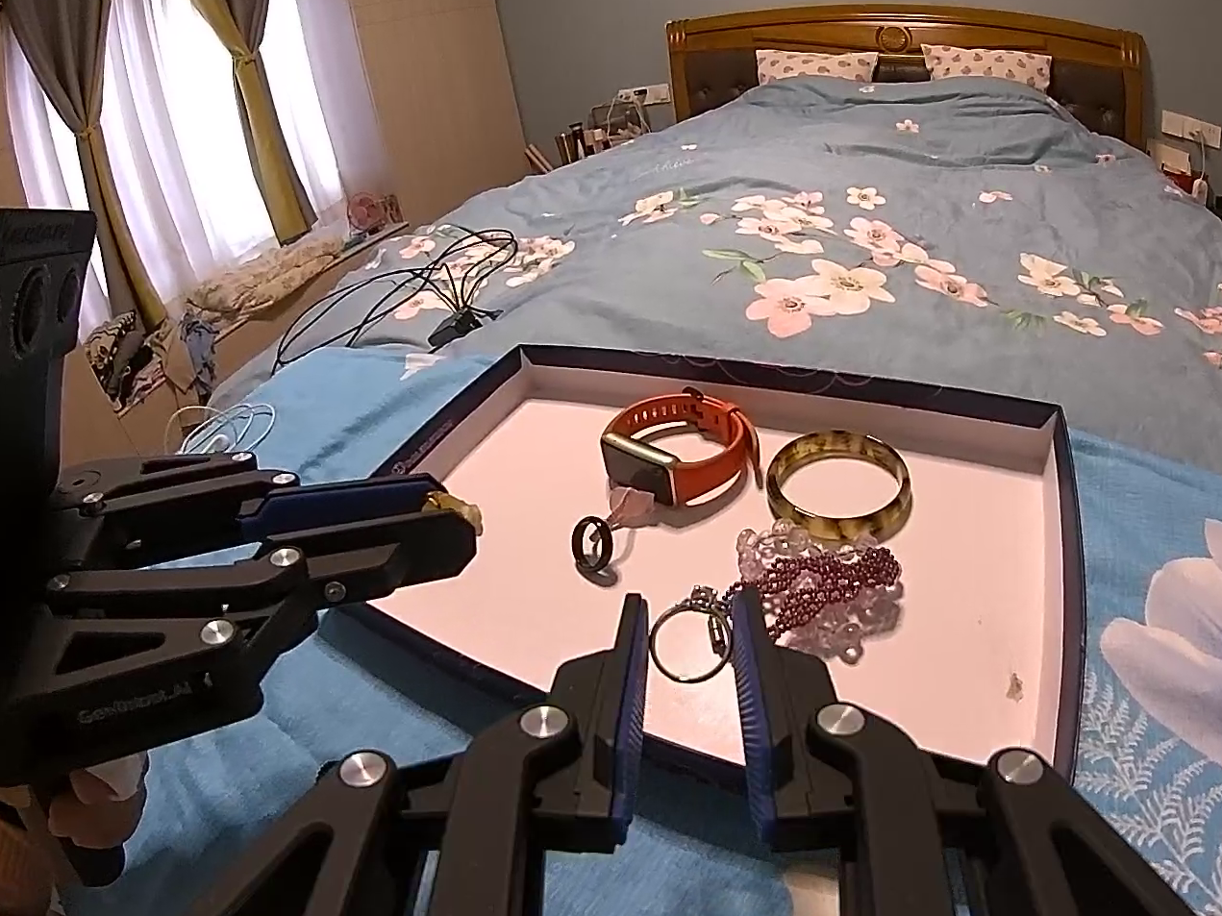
The tray is at a depth of 6.9 inches.
The distance between the camera and the headboard comes out to 49.0 inches.
For the orange watch, the width is 2.7 inches.
The distance from the camera to the blue floral blanket at pixel (x=952, y=233) is 28.6 inches.
The blue floral blanket at pixel (x=952, y=233) and the tray at pixel (x=979, y=666) are 28.9 inches apart.
